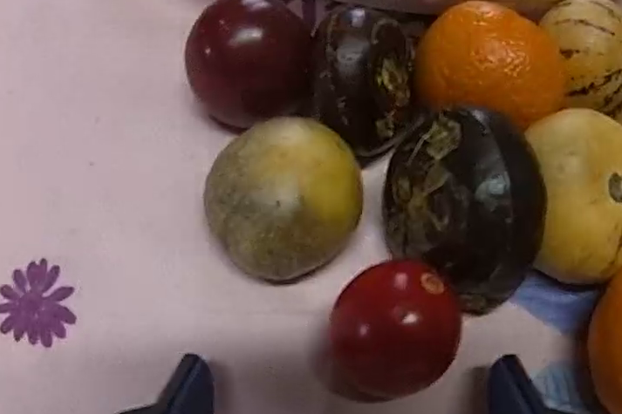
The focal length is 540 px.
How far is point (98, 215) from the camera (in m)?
0.143
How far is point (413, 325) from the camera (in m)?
0.105
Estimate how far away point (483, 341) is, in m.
0.132
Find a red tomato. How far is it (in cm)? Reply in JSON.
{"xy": [397, 329], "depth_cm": 10.5}
